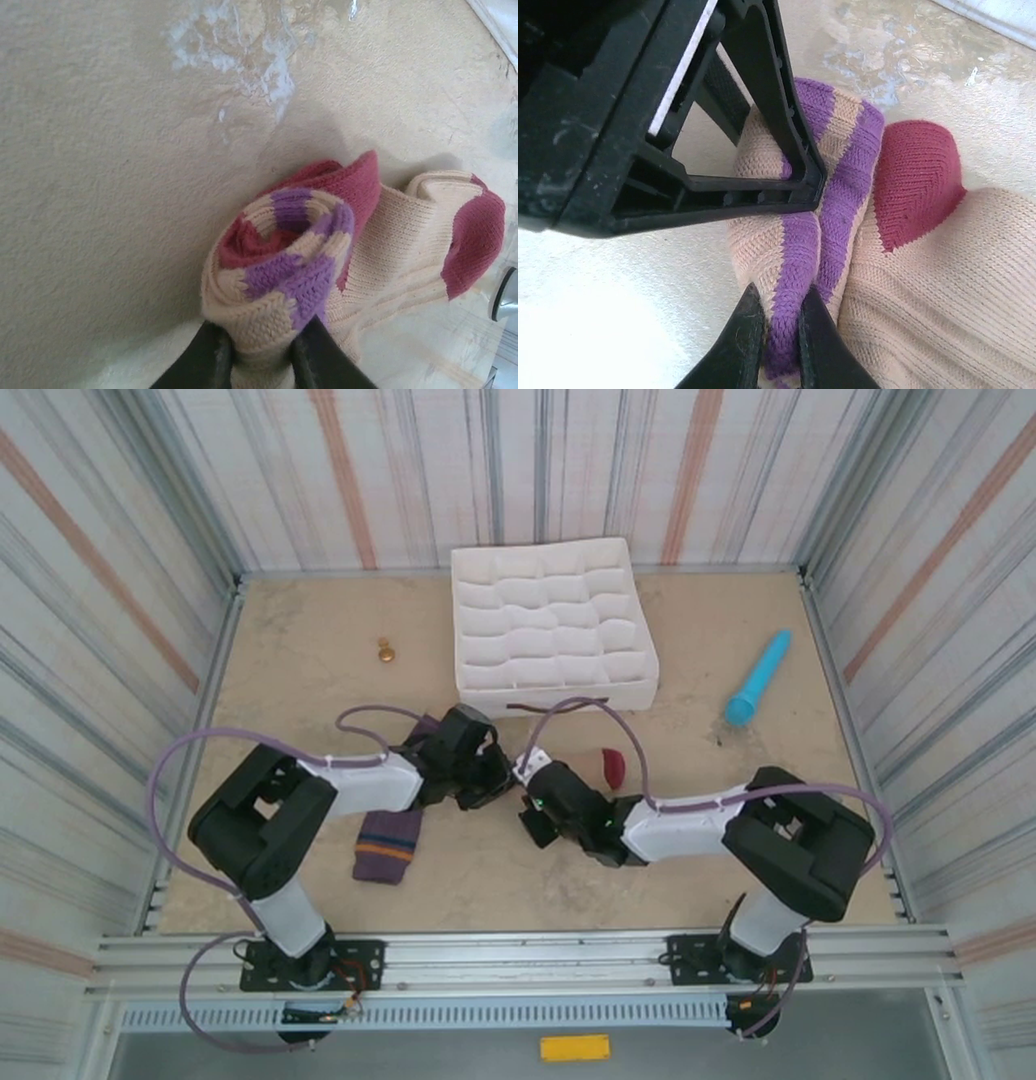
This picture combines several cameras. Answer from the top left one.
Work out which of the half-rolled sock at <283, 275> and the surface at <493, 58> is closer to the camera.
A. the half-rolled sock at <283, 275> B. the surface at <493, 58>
A
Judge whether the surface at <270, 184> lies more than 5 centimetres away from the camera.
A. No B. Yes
B
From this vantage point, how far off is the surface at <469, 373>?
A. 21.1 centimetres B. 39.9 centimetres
B
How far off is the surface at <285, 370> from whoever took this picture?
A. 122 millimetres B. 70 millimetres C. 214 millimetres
B
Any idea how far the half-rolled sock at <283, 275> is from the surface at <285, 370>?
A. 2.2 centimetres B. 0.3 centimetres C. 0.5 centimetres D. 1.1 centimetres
A
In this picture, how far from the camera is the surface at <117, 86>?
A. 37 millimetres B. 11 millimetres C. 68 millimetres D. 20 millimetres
C
